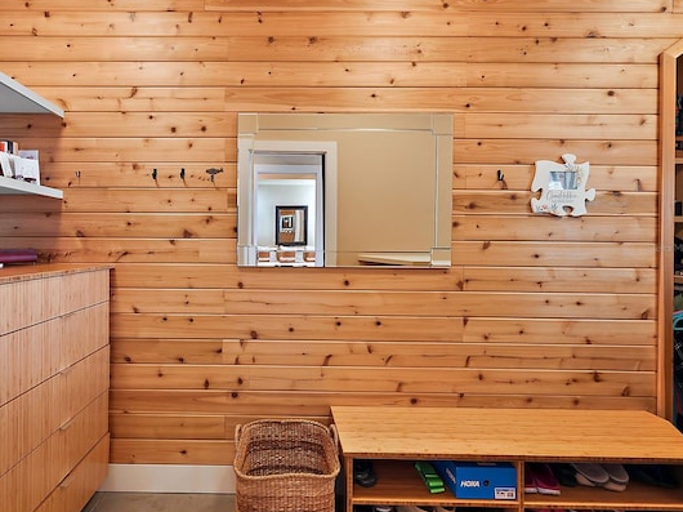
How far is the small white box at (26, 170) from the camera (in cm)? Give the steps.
Edges: (12, 170), (39, 170)
Physical span: about 12.1 cm
Span in pixels = 39 - 12 = 27 px
Focal length: about 450 px
Depth = focal length * physical span / span in pixels = 450 * 12.1 / 27 = 201.7 cm
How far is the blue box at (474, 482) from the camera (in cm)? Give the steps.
Edges: (435, 469), (516, 472)
Physical span: about 31.5 cm
Span in pixels = sqrt((516 - 435)^2 + (472 - 469)^2) = 81 px
Depth = focal length * physical span / span in pixels = 450 * 31.5 / 81 = 175.0 cm
